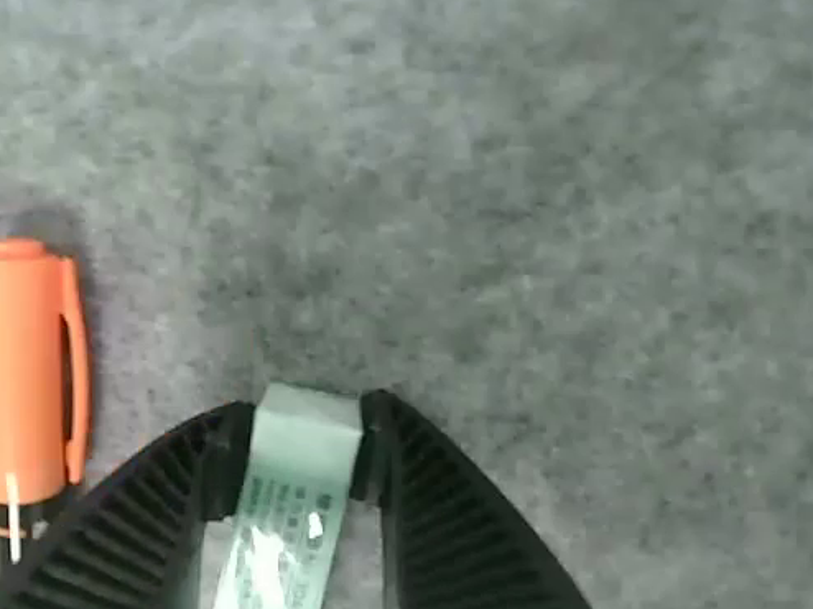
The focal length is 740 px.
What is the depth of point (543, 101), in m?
0.11
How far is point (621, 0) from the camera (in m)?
0.11
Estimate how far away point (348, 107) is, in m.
0.11
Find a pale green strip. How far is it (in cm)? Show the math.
Location: (280, 547)
Endpoints: (232, 537), (331, 559)
Size in the image = √((331 − 232)² + (559 − 537)²) = 101 px
Actual size ≈ 1.6 cm
Distance = focal length × actual size / size in the image = 740 × 1.6 / 101 = 11.7 cm
